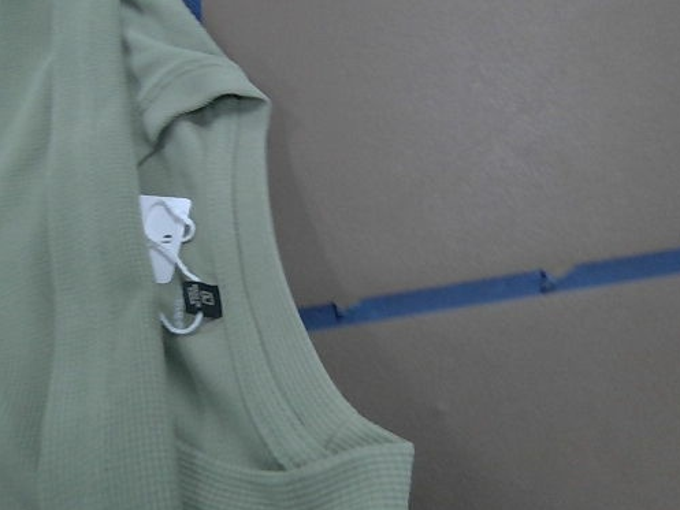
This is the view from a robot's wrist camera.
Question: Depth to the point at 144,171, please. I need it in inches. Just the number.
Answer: 10.0

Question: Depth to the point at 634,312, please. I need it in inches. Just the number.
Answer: 9.2

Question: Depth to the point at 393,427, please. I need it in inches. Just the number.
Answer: 8.9

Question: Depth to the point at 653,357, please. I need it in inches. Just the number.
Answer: 9.0

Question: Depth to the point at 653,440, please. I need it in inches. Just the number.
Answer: 8.5

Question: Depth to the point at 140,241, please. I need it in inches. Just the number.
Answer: 9.2

